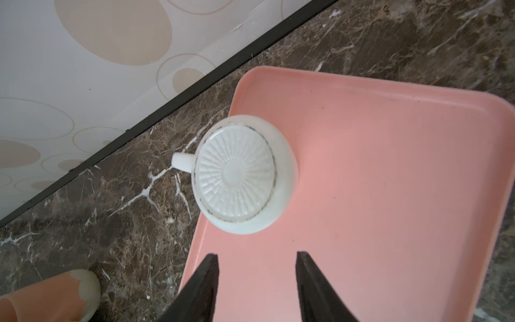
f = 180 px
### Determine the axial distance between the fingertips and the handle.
around 9.3 cm

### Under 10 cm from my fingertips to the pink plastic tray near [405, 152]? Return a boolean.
false

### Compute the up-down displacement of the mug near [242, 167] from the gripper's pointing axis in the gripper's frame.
2.0 cm up

